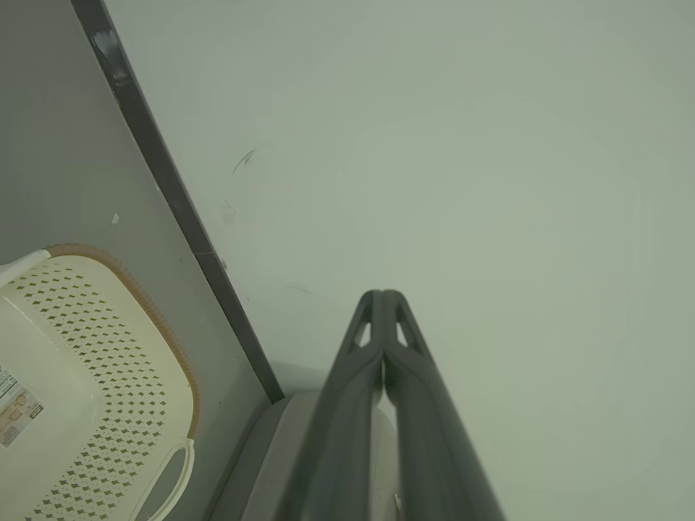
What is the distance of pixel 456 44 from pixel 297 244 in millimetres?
385

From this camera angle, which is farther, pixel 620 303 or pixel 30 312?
pixel 620 303

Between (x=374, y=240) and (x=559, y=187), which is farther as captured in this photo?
(x=374, y=240)

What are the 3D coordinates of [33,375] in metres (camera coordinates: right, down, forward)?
(-0.345, 0.126, 0.409)

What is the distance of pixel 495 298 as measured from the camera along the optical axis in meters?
0.584

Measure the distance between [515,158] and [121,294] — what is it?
496mm

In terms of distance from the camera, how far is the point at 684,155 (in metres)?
0.388

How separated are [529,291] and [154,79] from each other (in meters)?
0.653

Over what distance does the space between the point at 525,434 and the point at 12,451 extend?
0.867m

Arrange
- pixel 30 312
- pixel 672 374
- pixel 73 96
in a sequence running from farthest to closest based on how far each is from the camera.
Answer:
pixel 672 374 > pixel 73 96 > pixel 30 312

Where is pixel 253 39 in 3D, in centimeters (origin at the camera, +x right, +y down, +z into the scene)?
(-12.0, -28.1, 45.3)

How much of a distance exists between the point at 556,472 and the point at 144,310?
0.974 m

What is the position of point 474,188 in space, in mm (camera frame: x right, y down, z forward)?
(181, -101, 489)

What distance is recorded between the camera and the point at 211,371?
2.299ft

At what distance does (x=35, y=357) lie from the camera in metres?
0.413

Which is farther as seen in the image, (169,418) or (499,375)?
(499,375)

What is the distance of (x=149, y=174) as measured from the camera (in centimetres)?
59.0

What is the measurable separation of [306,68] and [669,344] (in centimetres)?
72.7

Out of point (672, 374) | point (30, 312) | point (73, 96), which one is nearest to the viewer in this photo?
point (30, 312)

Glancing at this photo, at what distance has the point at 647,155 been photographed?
0.401 meters

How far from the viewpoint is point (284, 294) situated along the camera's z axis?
0.696 meters

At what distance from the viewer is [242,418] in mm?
780

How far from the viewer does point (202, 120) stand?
1.749 ft
